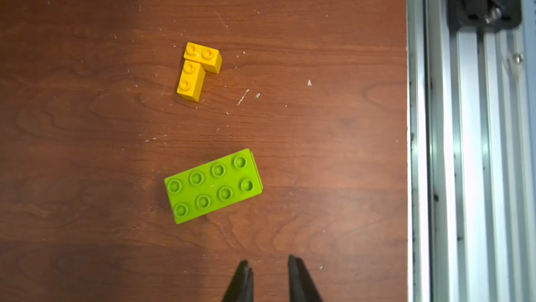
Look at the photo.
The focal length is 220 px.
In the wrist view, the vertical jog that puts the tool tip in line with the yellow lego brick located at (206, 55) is 6.1 centimeters up.
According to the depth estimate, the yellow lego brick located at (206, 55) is 21.6 centimeters from the camera.
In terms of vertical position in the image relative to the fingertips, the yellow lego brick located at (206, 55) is further up.
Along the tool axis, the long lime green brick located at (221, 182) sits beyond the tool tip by 8.0 centimeters.
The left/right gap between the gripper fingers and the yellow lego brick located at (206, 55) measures 6.4 centimeters to the left.
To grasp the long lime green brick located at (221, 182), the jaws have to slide left.
